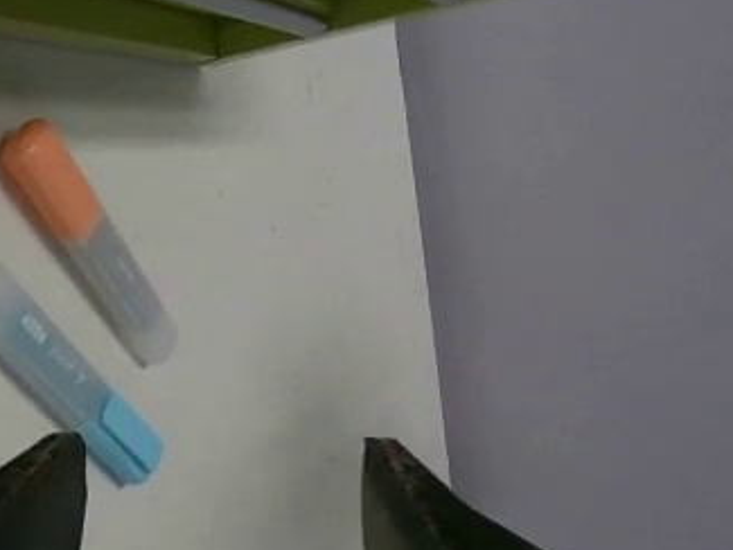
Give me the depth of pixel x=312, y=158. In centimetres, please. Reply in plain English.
The distance between the lens and pixel x=312, y=158 is 56.5 centimetres.
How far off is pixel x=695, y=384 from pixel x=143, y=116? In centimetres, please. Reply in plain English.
A straight line from pixel x=143, y=116 to pixel x=695, y=384 would be 52.6 centimetres long.
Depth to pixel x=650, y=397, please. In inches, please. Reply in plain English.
The z-distance from the camera to pixel x=650, y=397 is 29.8 inches.
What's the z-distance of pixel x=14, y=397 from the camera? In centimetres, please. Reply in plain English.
Measured from the camera, pixel x=14, y=397 is 30.3 centimetres away.
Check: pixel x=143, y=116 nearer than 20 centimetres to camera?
no
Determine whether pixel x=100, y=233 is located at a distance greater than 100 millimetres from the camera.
yes
